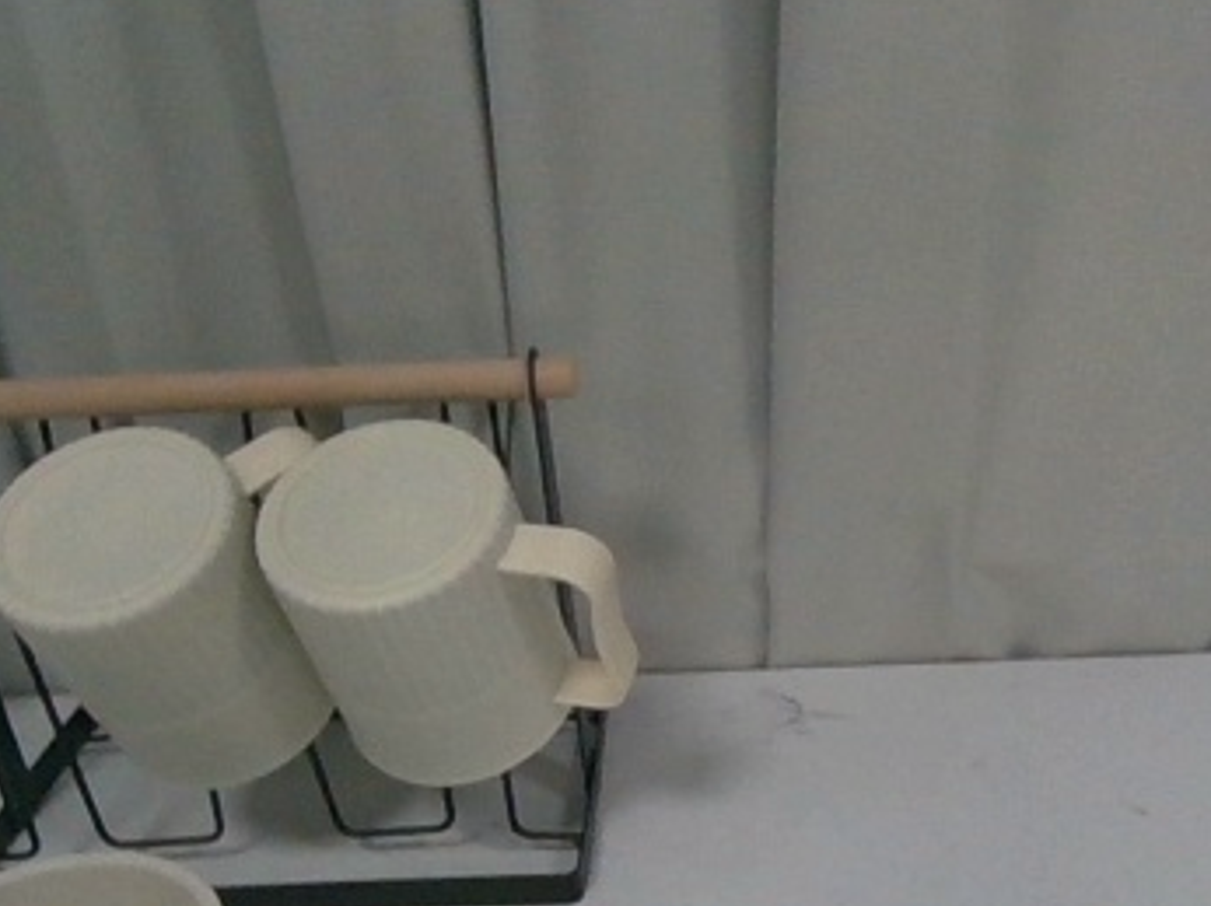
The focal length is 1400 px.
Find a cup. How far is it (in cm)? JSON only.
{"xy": [120, 543], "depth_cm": 39.7}
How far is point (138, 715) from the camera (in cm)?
42.0
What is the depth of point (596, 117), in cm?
47.4
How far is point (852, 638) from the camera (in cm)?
61.6
